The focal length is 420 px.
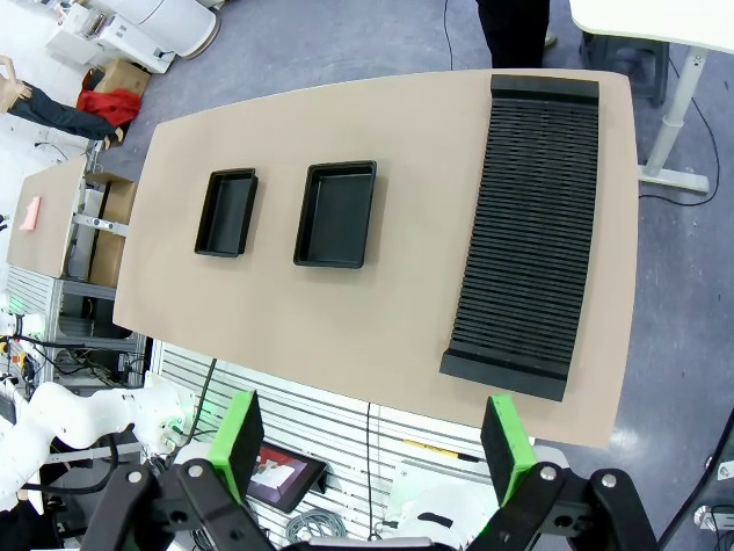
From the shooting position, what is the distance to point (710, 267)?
112.5 centimetres

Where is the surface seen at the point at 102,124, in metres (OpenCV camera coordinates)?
(-2.047, -1.187, 2.606)

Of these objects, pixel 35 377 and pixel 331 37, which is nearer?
pixel 35 377

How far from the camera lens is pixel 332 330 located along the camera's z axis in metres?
0.711

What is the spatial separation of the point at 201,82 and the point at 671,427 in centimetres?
312.4

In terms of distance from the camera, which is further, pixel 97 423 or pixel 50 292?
pixel 50 292

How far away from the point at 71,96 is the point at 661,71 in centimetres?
407.8

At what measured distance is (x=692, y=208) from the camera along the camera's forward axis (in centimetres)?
117.6

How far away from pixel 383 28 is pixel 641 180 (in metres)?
1.419

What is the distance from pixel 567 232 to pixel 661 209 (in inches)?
41.95

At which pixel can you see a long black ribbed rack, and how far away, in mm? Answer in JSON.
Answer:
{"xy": [532, 218], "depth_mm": 570}

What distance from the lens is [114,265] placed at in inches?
77.14

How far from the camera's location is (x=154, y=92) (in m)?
2.668

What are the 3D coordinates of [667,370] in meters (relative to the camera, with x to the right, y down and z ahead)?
(1.053, 0.324, 1.152)

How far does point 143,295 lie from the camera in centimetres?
96.6

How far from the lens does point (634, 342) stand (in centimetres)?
122.2

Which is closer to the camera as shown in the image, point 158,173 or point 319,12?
point 158,173

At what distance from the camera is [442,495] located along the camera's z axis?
2.111ft
